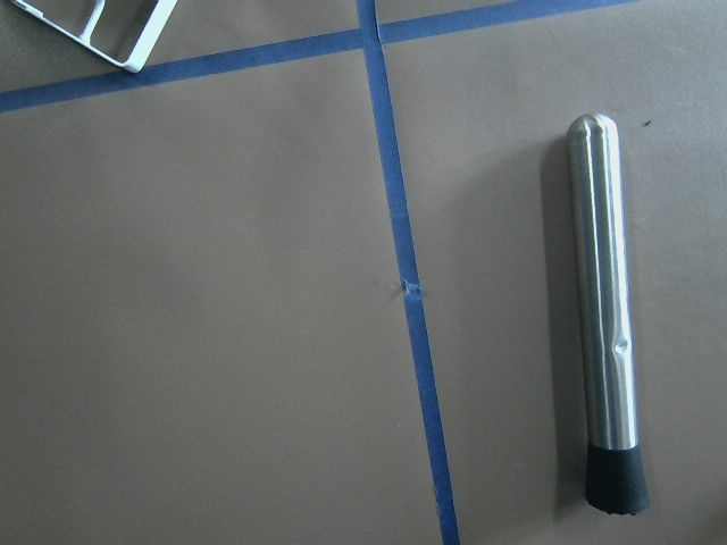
estimated depth of the steel muddler at pixel 608,308	27.0 cm
direct distance the spot at pixel 460,290–the steel muddler at pixel 608,308	7.5 cm
the spot at pixel 410,345 z-depth	29.2 cm
depth at the spot at pixel 460,290	28.8 cm
